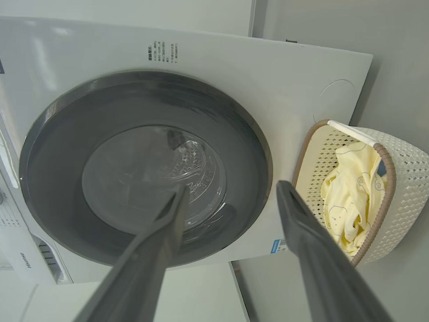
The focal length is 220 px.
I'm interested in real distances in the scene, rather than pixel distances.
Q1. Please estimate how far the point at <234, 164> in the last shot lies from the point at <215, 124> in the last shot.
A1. Around 10.3 centimeters, point to point.

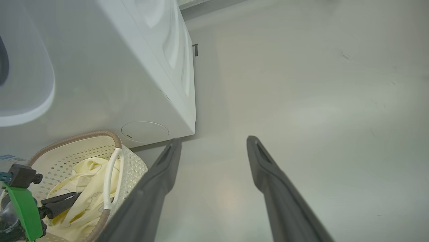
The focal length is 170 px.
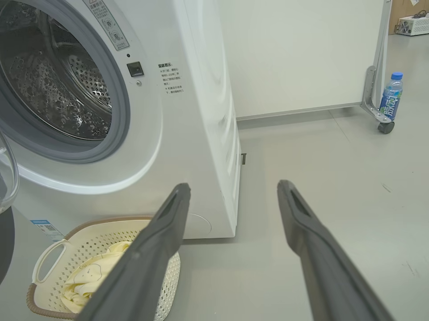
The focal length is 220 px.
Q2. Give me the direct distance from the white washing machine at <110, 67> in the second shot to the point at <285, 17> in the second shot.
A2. It comes to 71.7 centimeters.

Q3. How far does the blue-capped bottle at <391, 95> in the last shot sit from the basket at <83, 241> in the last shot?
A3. Around 123.1 centimeters, point to point.

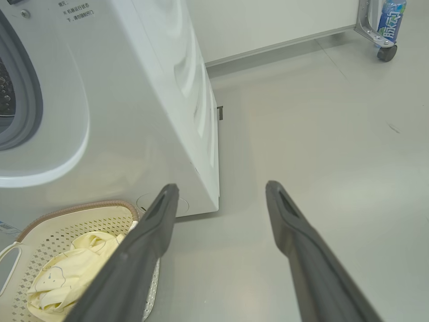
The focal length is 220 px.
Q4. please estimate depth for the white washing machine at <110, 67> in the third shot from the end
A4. Somewhere near 25.6 centimeters.

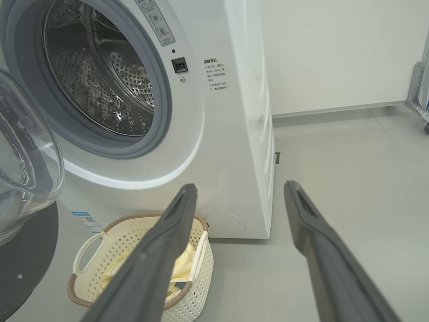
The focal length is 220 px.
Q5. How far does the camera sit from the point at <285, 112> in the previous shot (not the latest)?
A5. The point at <285, 112> in the previous shot (not the latest) sits about 72.5 centimeters away.

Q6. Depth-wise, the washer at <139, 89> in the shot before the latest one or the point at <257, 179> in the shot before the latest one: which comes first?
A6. Closer: the washer at <139, 89> in the shot before the latest one

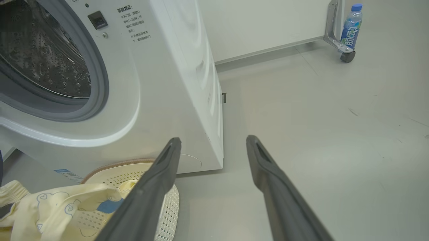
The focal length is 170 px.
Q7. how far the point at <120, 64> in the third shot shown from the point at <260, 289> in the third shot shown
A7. Somewhere around 53.9 centimeters.

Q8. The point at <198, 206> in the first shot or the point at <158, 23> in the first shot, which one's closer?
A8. The point at <198, 206> in the first shot, by the look of it.

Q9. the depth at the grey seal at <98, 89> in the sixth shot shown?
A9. It's 33.9 centimeters away.

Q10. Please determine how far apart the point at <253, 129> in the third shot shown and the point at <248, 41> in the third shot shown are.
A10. Around 40.0 centimeters.

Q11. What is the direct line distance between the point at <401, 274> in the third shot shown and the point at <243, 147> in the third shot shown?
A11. That's roughly 72.9 centimeters.

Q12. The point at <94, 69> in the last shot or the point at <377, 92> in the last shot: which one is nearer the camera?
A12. The point at <94, 69> in the last shot, I think.

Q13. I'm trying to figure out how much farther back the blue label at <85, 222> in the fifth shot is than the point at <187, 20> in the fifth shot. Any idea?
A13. Just about 40.6 centimeters.

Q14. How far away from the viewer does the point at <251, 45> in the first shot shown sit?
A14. Roughly 39.2 centimeters from the viewpoint.

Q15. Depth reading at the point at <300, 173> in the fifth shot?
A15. About 78.9 centimeters.

